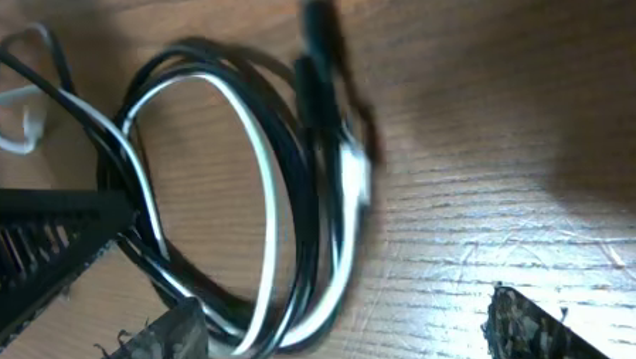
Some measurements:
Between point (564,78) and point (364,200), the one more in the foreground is point (564,78).
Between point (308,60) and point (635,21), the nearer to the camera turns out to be point (635,21).
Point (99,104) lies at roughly 23.6 cm from the camera.
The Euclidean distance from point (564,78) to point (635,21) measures 1.9 cm.
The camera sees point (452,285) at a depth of 14.1 cm.
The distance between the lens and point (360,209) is 15.6 cm.
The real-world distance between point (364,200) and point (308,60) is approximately 5.1 cm.
